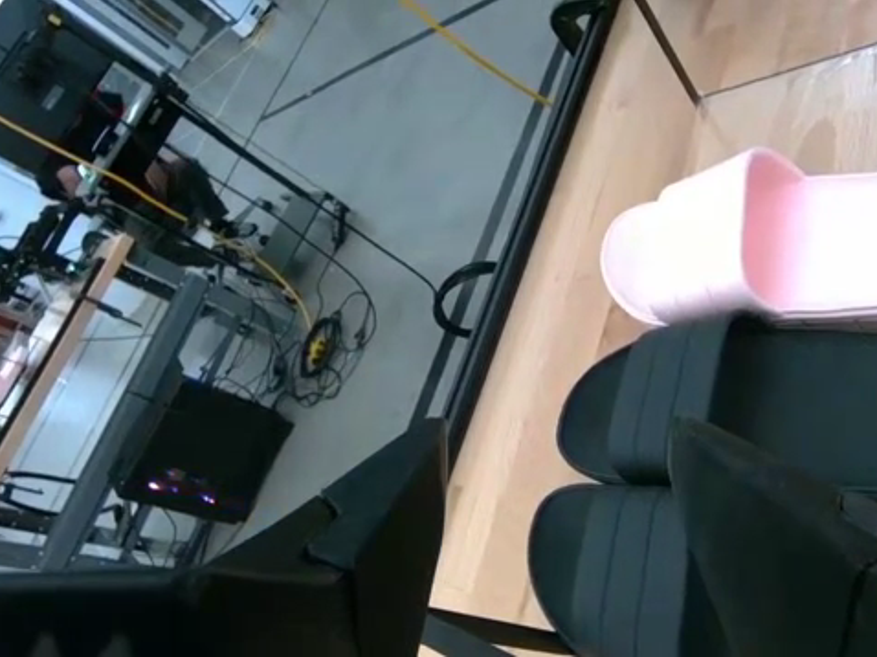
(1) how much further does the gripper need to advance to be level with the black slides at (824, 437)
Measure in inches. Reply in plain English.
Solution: 5.7in ahead.
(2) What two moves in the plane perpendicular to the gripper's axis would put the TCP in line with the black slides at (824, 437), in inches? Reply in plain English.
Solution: You'd move 5.5in right and 3.3in down.
